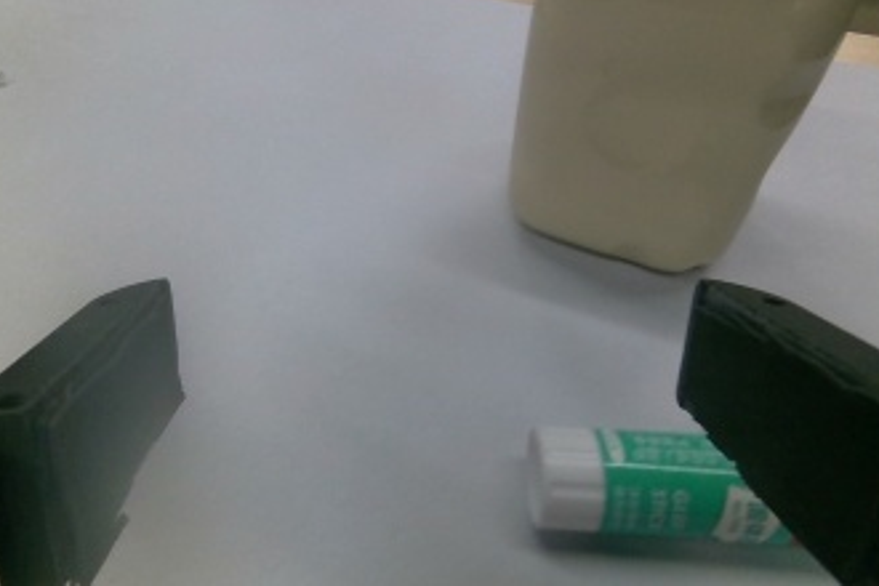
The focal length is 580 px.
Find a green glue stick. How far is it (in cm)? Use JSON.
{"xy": [645, 478], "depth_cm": 13.5}
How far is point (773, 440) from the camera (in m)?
0.076
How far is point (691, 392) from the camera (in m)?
0.091
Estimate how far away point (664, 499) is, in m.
0.134
